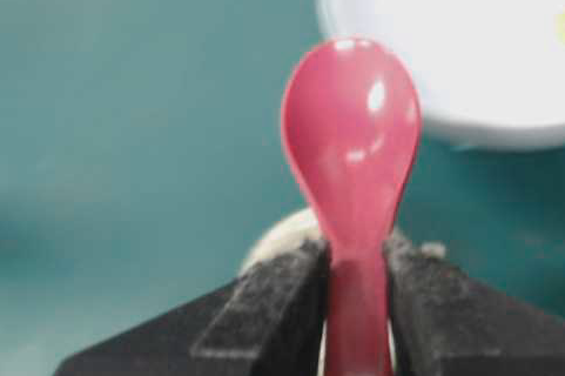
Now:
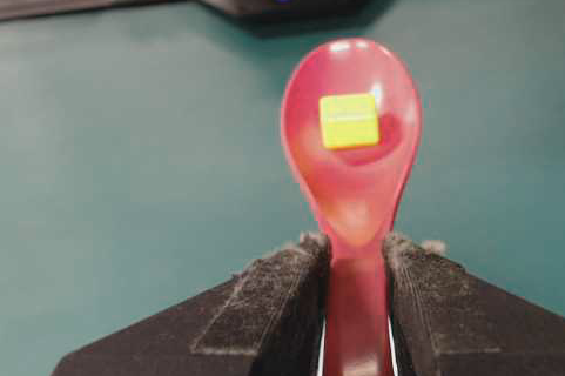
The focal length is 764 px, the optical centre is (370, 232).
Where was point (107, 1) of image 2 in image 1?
out of view
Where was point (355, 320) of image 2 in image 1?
moved
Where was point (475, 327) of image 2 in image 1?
on the gripper
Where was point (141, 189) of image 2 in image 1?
out of view
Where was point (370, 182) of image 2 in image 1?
moved
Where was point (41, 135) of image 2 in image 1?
out of view
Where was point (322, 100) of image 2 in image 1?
moved
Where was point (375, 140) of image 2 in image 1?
moved
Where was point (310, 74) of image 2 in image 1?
moved
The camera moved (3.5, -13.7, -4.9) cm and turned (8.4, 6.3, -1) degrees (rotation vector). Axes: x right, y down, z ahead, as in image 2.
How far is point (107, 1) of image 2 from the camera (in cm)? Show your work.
Same point in image 1: out of view, so can't triangulate
Depth ≈ 66.9 cm
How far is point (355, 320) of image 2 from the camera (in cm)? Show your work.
Same point in image 1: it moved, so can't triangulate
Depth ≈ 15.0 cm
